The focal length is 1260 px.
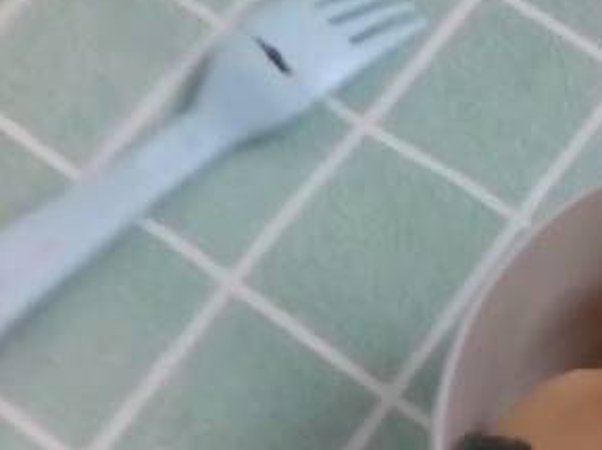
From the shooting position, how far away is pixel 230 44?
278 mm

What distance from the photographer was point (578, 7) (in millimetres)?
296

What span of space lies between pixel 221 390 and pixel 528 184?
8.1 centimetres

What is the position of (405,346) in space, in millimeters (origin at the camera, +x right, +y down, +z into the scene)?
(22, 25, 261)

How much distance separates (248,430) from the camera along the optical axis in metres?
0.26

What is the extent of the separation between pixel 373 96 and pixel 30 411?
10.1 cm

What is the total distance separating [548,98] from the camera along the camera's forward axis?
285 millimetres

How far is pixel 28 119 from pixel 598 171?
0.417 ft

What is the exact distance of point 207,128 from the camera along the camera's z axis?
0.28m

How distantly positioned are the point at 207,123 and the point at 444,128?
0.05m

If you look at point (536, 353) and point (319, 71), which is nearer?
point (536, 353)

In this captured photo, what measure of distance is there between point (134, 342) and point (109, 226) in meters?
0.03

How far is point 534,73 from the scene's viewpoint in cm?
28.8

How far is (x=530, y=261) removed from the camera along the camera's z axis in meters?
0.23

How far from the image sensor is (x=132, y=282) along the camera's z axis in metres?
0.27

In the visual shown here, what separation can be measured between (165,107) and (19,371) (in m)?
0.07

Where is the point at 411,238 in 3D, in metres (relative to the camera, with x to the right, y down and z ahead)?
(0.024, 0.003, 0.272)

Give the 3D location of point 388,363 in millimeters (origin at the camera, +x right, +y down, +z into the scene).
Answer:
(18, 29, 260)

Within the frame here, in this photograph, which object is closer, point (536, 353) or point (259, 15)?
point (536, 353)

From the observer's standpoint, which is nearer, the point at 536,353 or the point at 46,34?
the point at 536,353

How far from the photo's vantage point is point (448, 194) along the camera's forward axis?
27.6 cm
